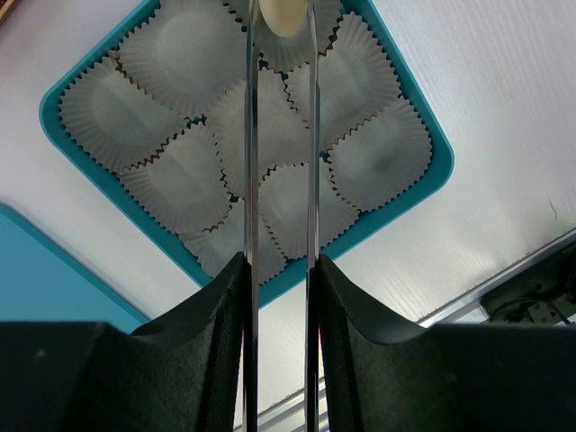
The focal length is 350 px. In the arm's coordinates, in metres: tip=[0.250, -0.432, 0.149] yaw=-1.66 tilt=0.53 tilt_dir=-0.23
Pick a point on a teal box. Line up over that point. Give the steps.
Teal box: at (373, 220)
Spot straight below the gripper: (269, 189)
Error right in the image ~ 0.070 m
Error up in the image ~ -0.019 m
Image right, in the arm's axes = (cos(yaw), sin(yaw)) = (cos(-1.66), sin(-1.66)) = (-0.089, -0.996)
Image up, in the arm's axes = (-sin(yaw), cos(yaw)) = (0.996, -0.089)
Move = error right * image right + error up * image up = 0.070 * (-0.089, -0.996) + (-0.019) * (0.996, -0.089) = (-0.025, -0.068) m
Goal = tip + move = (0.250, -0.432) + (-0.025, -0.068) = (0.225, -0.500) m
Length of the move = sqrt((-0.025)**2 + (-0.068)**2) = 0.072 m
Lined up before the move (within 0.02 m)? 0.072 >= 0.02, so no
